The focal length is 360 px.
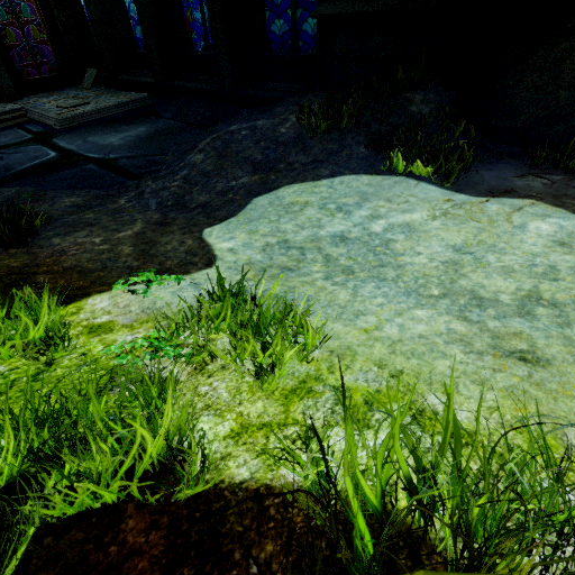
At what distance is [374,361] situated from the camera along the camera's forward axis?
7.48 ft

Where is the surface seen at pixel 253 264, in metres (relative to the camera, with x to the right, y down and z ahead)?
(-0.37, -0.24, 3.80)

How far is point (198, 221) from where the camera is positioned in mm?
4821

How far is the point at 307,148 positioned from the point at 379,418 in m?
5.20

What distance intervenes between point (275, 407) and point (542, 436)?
3.62ft

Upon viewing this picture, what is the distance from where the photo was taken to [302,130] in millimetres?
6376

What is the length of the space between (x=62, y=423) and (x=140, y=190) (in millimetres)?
5431

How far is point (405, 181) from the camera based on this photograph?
5118mm

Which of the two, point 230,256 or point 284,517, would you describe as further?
point 230,256

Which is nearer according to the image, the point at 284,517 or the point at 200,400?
the point at 284,517

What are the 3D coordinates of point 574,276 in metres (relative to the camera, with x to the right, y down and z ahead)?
(2.26, -0.08, 3.01)

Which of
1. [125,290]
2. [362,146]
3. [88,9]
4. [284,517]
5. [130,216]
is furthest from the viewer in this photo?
[88,9]

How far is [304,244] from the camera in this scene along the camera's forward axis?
4.11 meters

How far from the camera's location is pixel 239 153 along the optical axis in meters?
6.38

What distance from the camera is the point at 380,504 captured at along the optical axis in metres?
1.04

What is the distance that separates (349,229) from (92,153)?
23.7 feet

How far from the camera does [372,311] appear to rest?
2.87 meters

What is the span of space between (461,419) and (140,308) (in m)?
2.39

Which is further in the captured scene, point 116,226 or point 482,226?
point 116,226

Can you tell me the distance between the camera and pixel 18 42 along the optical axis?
18.5 metres

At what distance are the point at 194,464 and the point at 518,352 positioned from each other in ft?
6.51

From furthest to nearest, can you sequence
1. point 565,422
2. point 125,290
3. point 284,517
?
point 125,290 > point 565,422 > point 284,517

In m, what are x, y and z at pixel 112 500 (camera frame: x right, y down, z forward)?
(-0.65, 0.78, 1.26)
